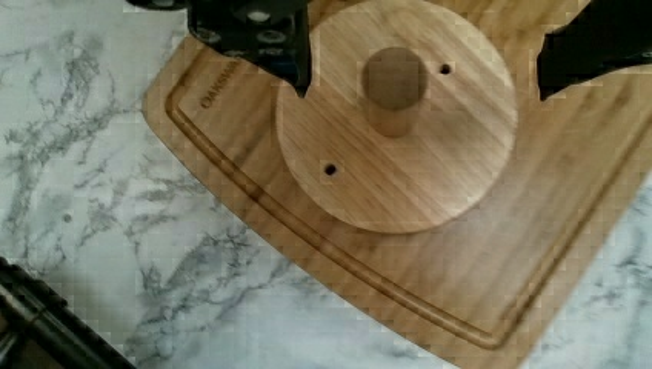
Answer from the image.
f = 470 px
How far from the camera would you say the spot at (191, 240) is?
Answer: 0.334 m, roughly.
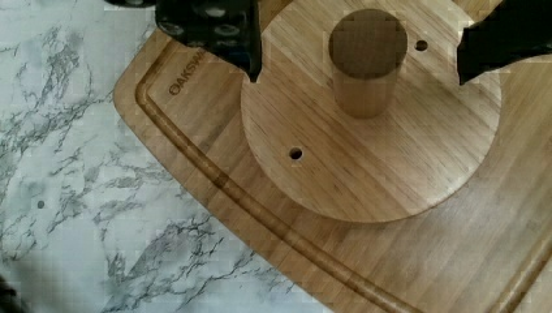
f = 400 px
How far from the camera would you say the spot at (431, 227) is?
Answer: 0.229 m, roughly.
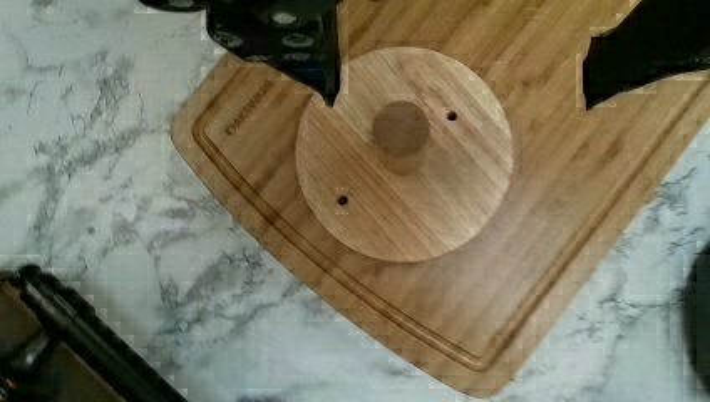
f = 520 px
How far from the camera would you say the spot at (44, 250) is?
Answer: 0.401 m, roughly.
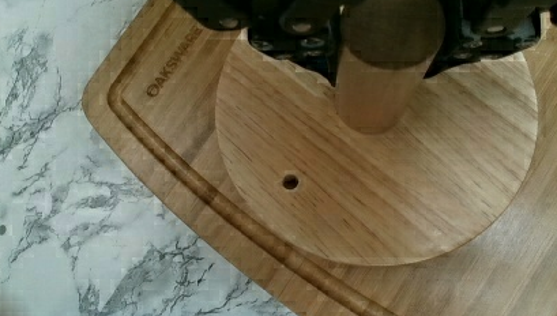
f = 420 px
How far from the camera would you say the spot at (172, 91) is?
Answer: 0.244 m, roughly.
